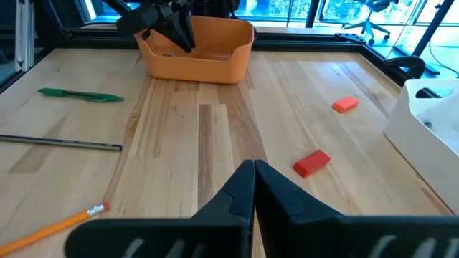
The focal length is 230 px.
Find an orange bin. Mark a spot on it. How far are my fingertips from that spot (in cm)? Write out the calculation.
Where the fingertips would meet: pixel (256, 168), depth ≈ 10.9 cm
Orange bin: pixel (214, 64), depth ≈ 39.9 cm
Ahead = object depth - fingertip depth = 39.9 - 10.9 = 29.0 cm
Right of the fingertips ≈ -4.4 cm
Down from the fingertips ≈ -13.0 cm
Distance = √(ahead² + right² + down²) = √(29.0² + (-4.4)² + (-13.0)²) = 32.1 cm
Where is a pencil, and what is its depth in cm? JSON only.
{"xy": [18, 244], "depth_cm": 20.3}
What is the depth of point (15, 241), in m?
0.20
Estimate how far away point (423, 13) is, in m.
3.27
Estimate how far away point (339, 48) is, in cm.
59.1
